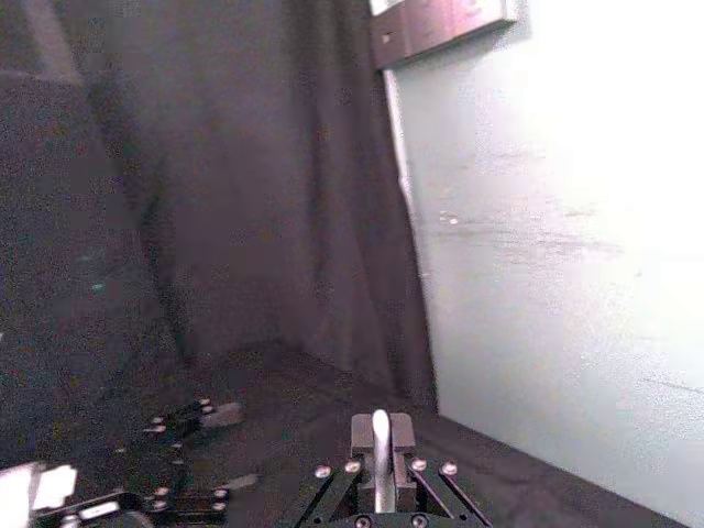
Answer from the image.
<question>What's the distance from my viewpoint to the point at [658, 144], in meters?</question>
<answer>About 0.543m</answer>
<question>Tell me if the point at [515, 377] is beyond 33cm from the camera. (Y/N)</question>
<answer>Y</answer>
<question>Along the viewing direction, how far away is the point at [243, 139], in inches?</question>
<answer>About 30.9in</answer>
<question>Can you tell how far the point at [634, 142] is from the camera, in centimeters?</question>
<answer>About 56.1cm</answer>
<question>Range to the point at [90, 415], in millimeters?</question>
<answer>About 711mm</answer>
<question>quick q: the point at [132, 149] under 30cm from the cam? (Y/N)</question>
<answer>N</answer>
